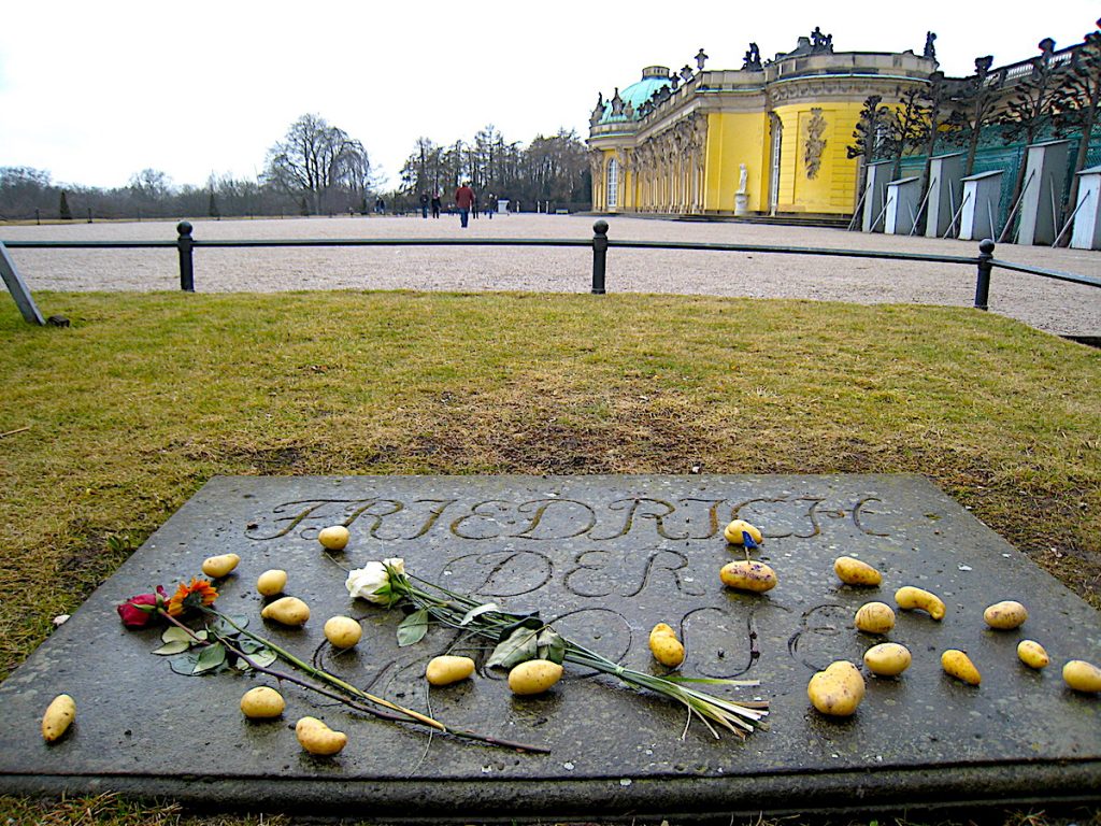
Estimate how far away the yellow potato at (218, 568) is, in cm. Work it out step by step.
Edges: (201, 569), (239, 561)
Real span ~ 13.2 cm
Span in the image = sqrt((239 - 201)**2 + (569 - 561)**2) = 39 px
Focal length ~ 880 px
Depth = focal length * real span / span in the image = 880 * 13.2 / 39 = 297.8 cm
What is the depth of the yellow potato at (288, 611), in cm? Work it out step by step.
Edges: (265, 606), (309, 618)
Real span ~ 13.7 cm
Span in the image = sqrt((309 - 265)**2 + (618 - 606)**2) = 46 px
Depth = focal length * real span / span in the image = 880 * 13.7 / 46 = 262.1 cm
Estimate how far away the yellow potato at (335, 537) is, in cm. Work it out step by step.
Edges: (317, 537), (350, 537)
Real span ~ 11.8 cm
Span in the image = 350 - 317 = 33 px
Depth = focal length * real span / span in the image = 880 * 11.8 / 33 = 314.7 cm
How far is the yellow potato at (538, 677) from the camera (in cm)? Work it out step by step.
Edges: (507, 681), (563, 673)
Real span ~ 14.4 cm
Span in the image = sqrt((563 - 507)**2 + (681 - 673)**2) = 57 px
Depth = focal length * real span / span in the image = 880 * 14.4 / 57 = 222.3 cm
